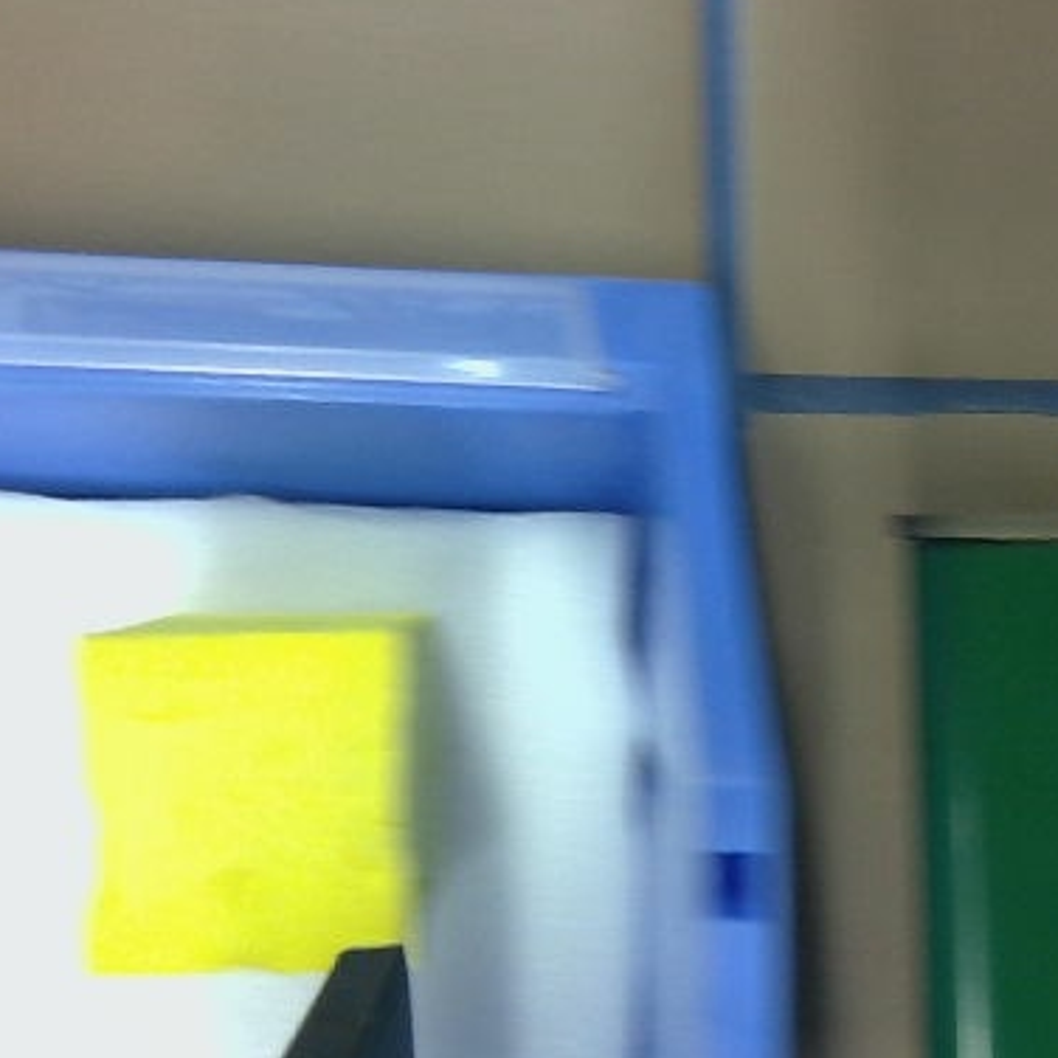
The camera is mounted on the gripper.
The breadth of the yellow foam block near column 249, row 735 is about 58 millimeters.
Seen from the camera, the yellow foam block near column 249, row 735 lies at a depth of 245 millimeters.
